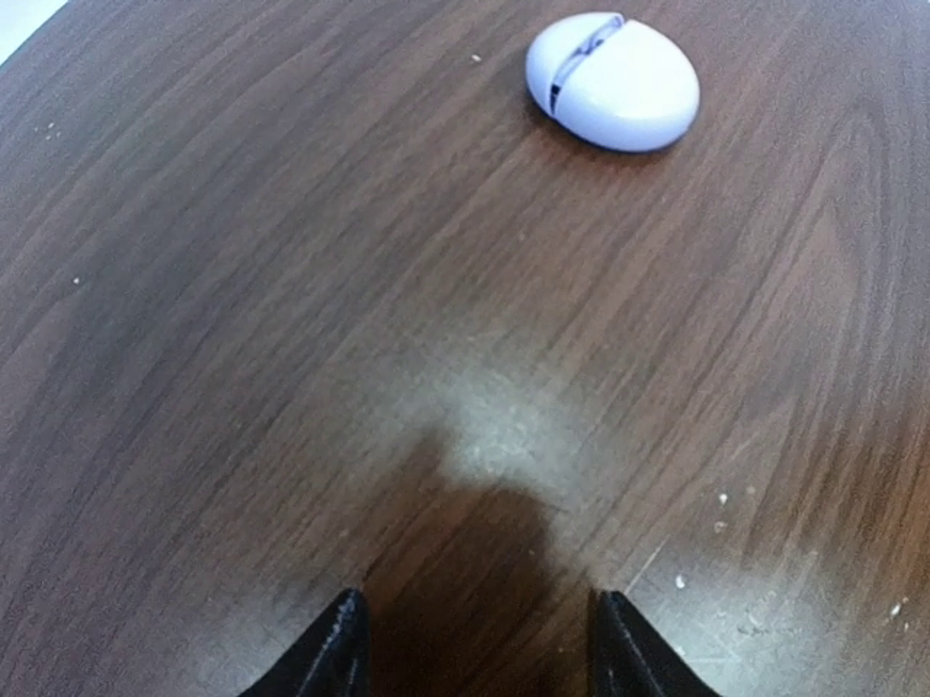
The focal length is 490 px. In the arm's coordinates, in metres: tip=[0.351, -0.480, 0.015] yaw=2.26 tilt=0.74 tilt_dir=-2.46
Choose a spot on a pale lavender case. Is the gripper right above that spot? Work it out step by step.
Pale lavender case: at (613, 83)
Where the gripper would land: (482, 613)
Gap right in the picture ≈ 0.035 m
Gap up in the picture ≈ 0.128 m
Picture right, in the arm's axes = (cos(yaw), sin(yaw)) = (cos(2.26), sin(2.26)) = (-0.636, 0.772)
Picture up, in the arm's axes = (-sin(yaw), cos(yaw)) = (-0.772, -0.636)
Move = gap right * picture right + gap up * picture up = 0.035 * (-0.636, 0.772) + 0.128 * (-0.772, -0.636) = (-0.121, -0.054) m
Target = tip + move = (0.351, -0.480) + (-0.121, -0.054) = (0.230, -0.534) m
Distance to move = sqrt((-0.121)^2 + (-0.054)^2) = 0.133 m
Lined up (within 0.02 m)? 0.133 >= 0.02, so no
